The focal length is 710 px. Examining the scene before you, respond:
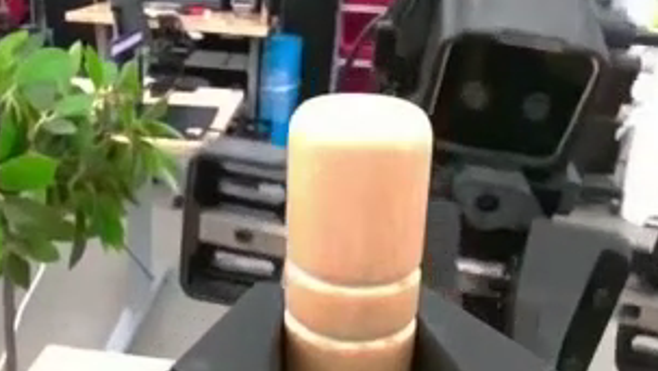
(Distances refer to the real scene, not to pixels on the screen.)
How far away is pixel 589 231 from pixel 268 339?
0.144 m

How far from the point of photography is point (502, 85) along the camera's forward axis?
0.707 ft

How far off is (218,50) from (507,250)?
4623 mm

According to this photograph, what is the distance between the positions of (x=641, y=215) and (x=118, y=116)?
149.94 inches

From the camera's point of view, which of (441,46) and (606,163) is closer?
(441,46)

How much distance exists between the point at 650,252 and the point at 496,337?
0.165 meters

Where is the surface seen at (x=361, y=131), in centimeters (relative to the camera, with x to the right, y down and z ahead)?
(0.3, -0.6, 7.6)

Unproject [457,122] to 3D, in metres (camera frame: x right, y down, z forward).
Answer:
(0.040, -0.020, 0.226)

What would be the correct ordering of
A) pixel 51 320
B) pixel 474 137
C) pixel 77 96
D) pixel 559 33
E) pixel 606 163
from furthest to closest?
1. pixel 606 163
2. pixel 51 320
3. pixel 77 96
4. pixel 474 137
5. pixel 559 33

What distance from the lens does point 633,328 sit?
0.765 feet

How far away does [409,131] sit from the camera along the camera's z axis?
7.7 cm

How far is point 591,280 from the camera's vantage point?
19.7cm

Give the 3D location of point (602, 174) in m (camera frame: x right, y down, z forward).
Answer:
(1.544, -0.060, 4.113)

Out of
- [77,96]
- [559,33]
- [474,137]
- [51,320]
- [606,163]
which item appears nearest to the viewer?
[559,33]

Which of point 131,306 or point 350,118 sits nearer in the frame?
point 350,118

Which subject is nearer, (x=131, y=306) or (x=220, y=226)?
(x=220, y=226)

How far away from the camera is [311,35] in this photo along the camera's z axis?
471.8 centimetres

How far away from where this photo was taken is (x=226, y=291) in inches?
9.36

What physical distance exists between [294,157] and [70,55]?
0.490 m

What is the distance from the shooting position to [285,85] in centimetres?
458.6

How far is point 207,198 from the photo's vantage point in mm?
221

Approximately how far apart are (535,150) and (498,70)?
3.1cm

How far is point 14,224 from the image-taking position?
1.436ft
